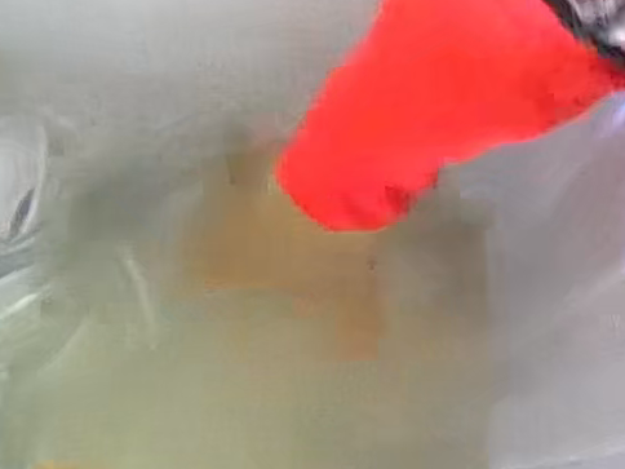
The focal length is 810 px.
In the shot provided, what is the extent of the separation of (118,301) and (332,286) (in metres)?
0.163

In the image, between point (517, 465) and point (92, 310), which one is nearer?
point (517, 465)

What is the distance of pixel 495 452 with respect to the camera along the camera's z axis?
0.562 m

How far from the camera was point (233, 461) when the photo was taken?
1.942 feet

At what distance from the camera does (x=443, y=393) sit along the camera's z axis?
602 mm

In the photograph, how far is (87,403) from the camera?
23.66 inches

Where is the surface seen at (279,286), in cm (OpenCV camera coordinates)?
(-2.5, 4.0, 63.9)

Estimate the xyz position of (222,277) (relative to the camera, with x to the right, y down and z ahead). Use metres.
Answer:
(-0.070, 0.033, 0.638)

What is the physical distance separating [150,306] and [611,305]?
14.11 inches

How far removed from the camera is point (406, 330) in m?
0.621

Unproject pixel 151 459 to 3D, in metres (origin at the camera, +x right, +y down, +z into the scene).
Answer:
(-0.113, 0.158, 0.590)

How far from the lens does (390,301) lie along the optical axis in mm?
628

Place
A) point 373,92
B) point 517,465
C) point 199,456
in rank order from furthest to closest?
point 199,456
point 517,465
point 373,92

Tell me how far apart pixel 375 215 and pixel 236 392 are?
238mm

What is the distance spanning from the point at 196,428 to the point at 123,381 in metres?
0.065

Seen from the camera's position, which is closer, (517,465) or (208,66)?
(517,465)

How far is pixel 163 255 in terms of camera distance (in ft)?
2.094

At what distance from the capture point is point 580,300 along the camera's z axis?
0.436m

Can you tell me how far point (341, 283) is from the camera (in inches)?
25.01

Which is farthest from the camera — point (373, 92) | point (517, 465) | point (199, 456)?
point (199, 456)

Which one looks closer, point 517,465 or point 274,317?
point 517,465

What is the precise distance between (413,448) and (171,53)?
0.351 metres

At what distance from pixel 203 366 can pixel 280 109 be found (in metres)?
0.207
